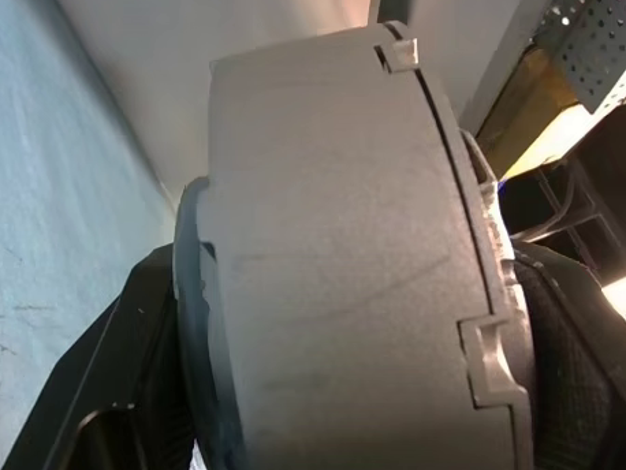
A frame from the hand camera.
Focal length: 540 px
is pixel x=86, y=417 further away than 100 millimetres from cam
no
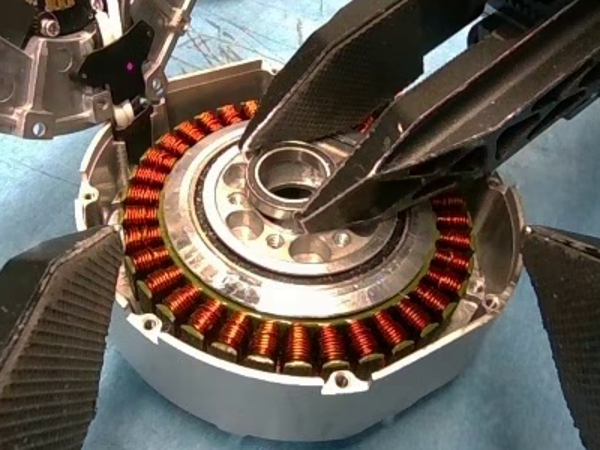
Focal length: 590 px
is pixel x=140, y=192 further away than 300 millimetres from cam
no
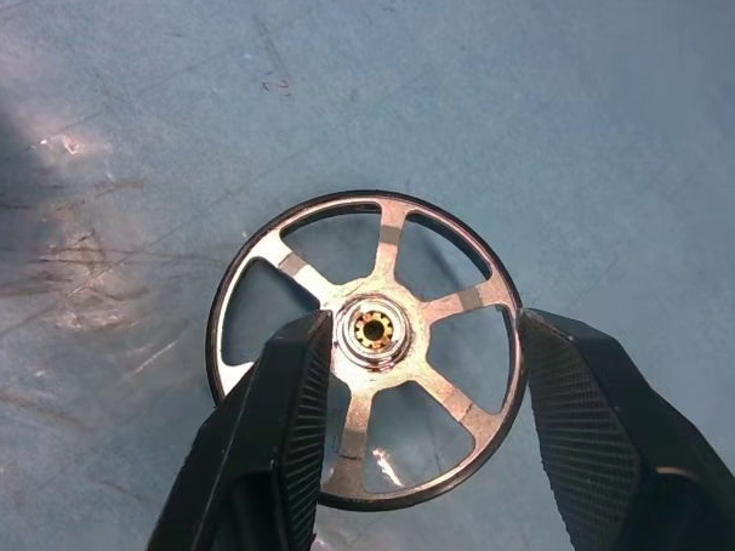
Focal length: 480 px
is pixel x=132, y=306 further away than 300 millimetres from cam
no
